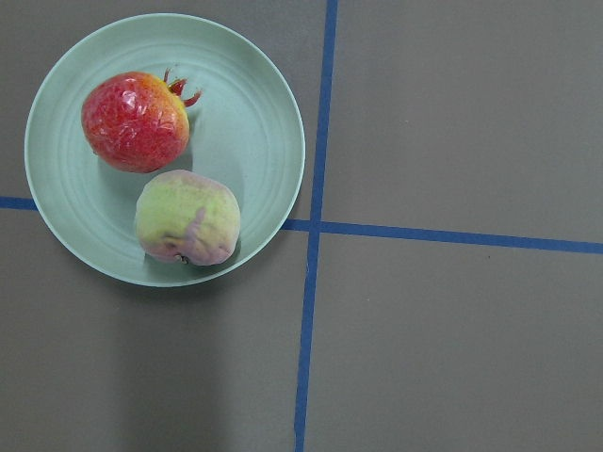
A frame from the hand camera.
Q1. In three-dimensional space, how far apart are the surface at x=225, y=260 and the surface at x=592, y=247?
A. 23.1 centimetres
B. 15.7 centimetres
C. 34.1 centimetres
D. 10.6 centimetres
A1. C.

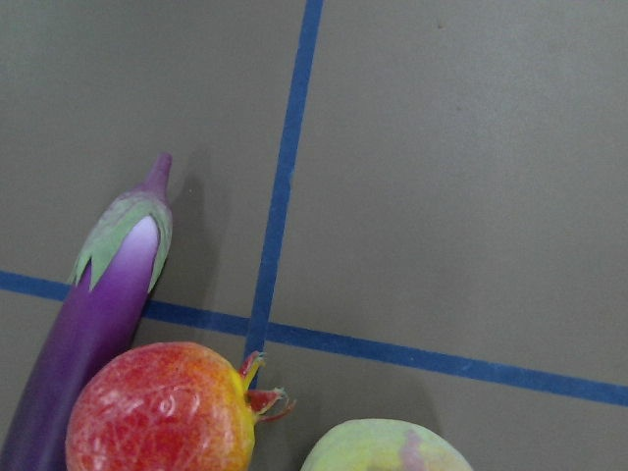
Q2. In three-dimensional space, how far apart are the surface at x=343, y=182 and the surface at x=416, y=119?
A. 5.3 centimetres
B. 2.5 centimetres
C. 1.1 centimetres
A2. A.

